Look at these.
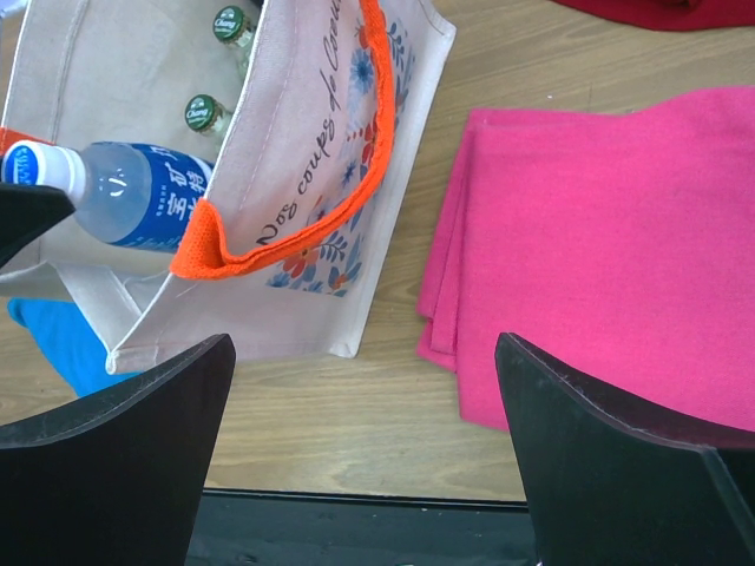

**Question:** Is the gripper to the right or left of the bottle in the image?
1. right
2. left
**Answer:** 1.

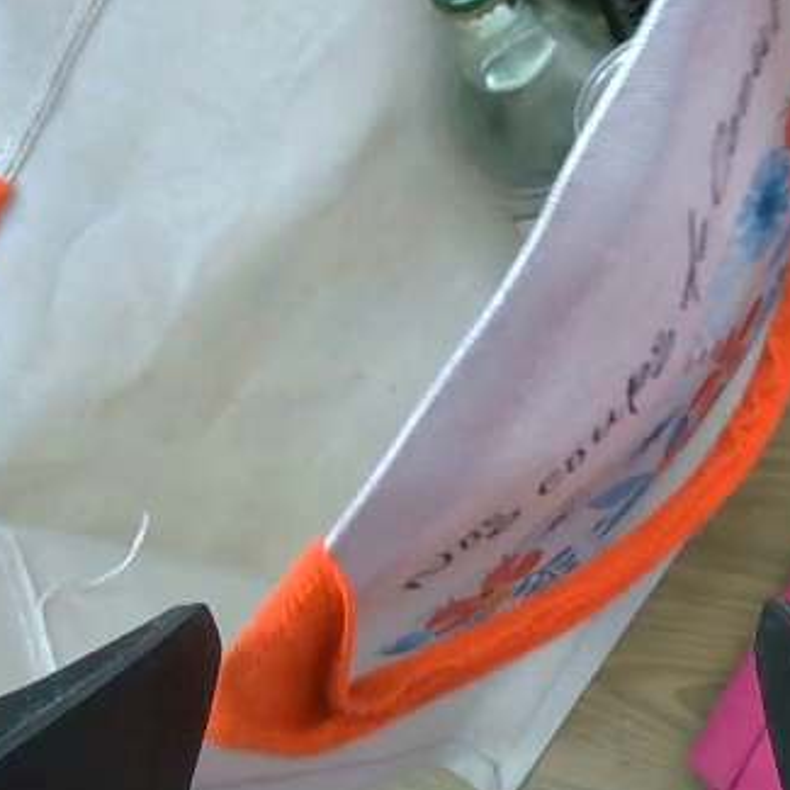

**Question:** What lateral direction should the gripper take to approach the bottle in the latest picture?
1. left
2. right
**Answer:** 2.

